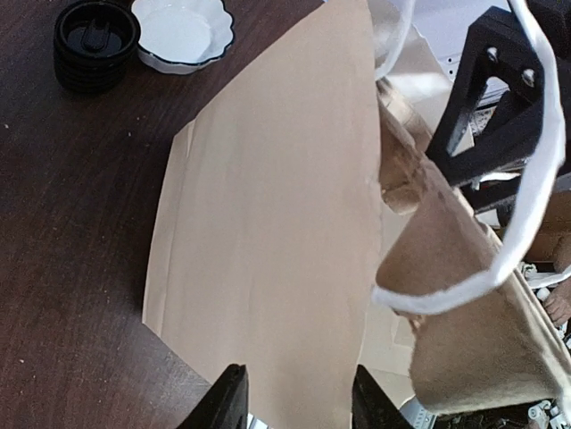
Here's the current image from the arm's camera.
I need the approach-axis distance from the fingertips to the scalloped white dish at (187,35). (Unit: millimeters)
About 335 mm
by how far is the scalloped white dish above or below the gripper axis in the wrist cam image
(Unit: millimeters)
178 mm up
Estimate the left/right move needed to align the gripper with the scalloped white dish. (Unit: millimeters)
144 mm left
